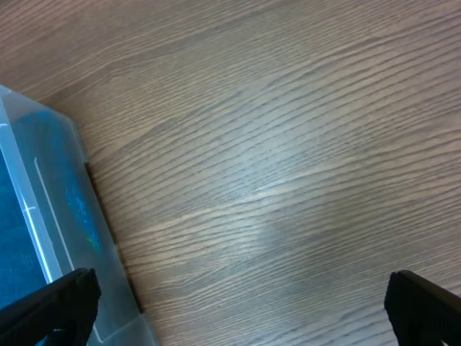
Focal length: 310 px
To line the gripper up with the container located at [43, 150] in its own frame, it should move 21 centimeters to the left and 4 centimeters down.
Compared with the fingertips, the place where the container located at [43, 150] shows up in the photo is higher.
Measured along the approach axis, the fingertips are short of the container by 23 centimeters.
